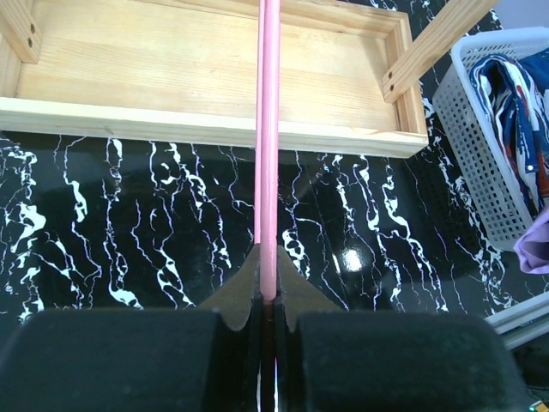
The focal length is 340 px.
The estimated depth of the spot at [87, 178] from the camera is 16 inches.
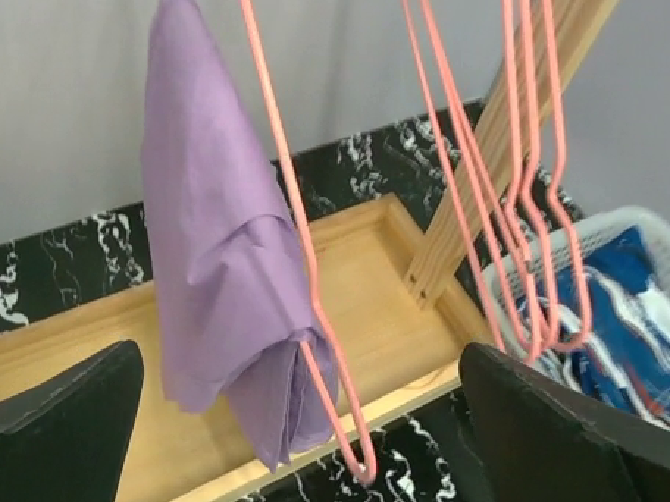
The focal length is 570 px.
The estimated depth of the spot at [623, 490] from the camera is 3 inches.
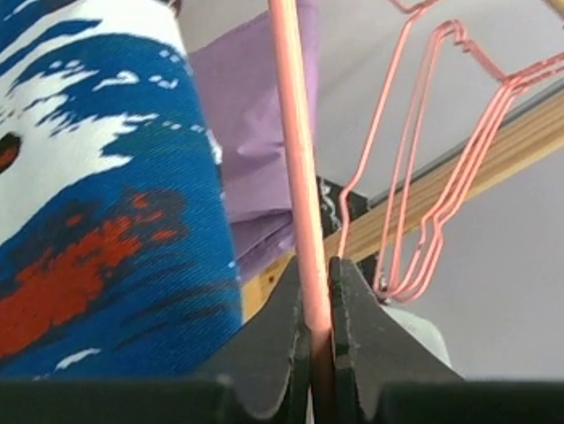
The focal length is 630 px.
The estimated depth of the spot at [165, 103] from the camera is 6 inches.
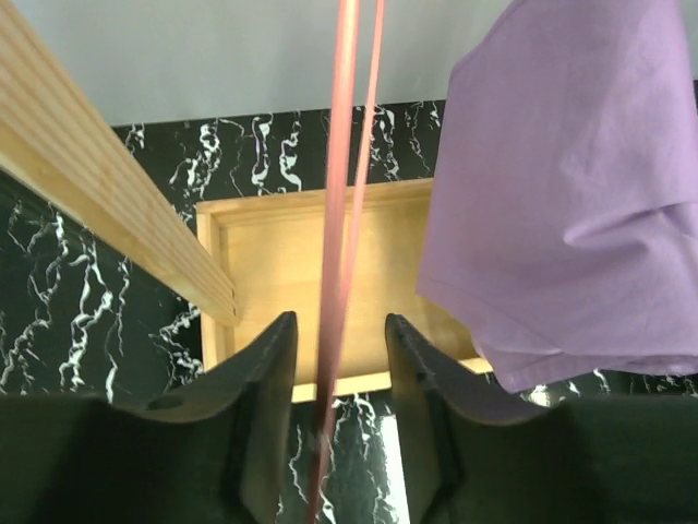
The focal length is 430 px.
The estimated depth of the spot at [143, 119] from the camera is 22 inches.
